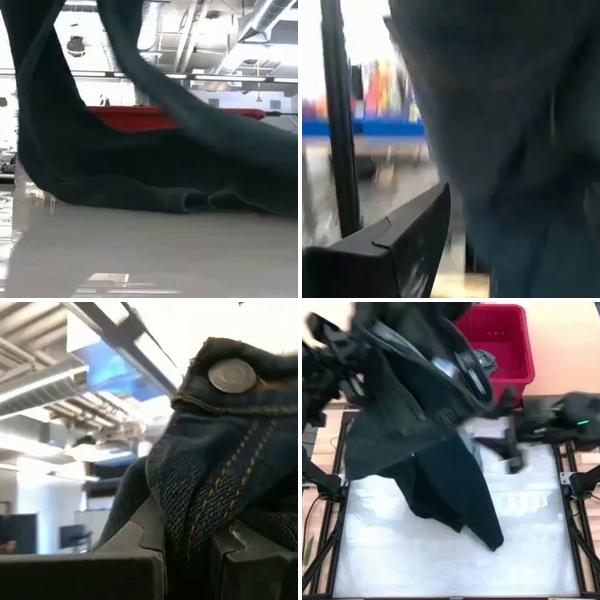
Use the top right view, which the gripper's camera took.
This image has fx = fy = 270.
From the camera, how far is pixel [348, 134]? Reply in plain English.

23.7 inches or so.

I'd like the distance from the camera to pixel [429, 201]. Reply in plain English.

It's 3.4 inches away.

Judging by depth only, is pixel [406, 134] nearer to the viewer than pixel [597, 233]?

no

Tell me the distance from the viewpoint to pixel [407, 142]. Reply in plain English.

Somewhere near 85.1 inches.

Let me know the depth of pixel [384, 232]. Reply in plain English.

2.7 inches from the camera.

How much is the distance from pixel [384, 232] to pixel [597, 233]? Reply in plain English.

It comes to 2.7 inches.

